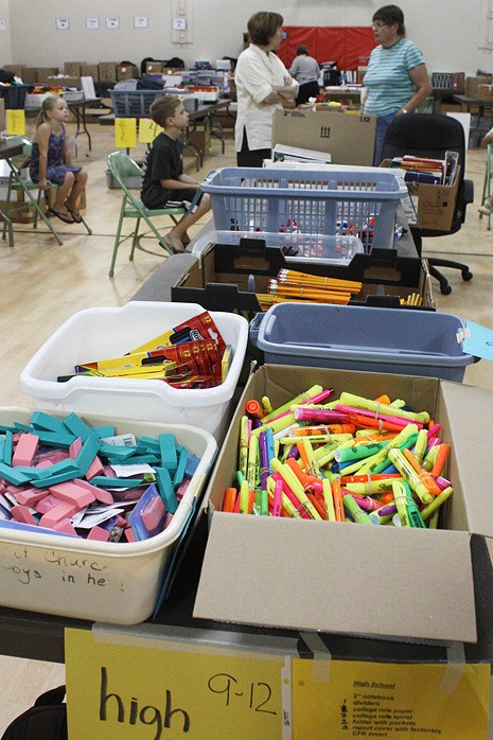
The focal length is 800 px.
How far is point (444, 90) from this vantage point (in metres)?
12.8

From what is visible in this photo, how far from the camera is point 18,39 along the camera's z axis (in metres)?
15.8

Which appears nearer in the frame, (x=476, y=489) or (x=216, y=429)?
(x=476, y=489)

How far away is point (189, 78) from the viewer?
11.7 m

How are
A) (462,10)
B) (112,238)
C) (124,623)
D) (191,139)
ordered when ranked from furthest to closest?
(462,10) → (191,139) → (112,238) → (124,623)

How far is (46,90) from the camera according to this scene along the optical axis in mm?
10419

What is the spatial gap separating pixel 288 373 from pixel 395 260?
76 centimetres

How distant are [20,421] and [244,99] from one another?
3877 millimetres

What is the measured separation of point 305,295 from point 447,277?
364 centimetres

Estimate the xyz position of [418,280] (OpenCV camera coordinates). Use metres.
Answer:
(0.45, -0.23, 2.12)

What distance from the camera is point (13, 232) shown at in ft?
20.7

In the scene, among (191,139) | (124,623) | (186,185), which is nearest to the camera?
(124,623)

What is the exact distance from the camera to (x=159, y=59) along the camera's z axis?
49.8 ft

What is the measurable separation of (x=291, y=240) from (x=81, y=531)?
1471mm

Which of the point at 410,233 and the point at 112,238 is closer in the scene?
the point at 410,233

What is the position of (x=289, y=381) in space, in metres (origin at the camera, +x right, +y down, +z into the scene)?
(0.08, 0.02, 1.49)

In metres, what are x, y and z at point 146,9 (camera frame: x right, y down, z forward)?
(-1.88, -6.81, 15.00)

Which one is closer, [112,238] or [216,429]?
[216,429]

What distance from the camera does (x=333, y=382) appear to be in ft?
4.83

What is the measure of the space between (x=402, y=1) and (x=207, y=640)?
14946 mm

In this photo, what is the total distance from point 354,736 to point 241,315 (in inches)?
38.2

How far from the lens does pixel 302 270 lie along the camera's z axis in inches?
86.8

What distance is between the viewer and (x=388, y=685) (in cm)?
96
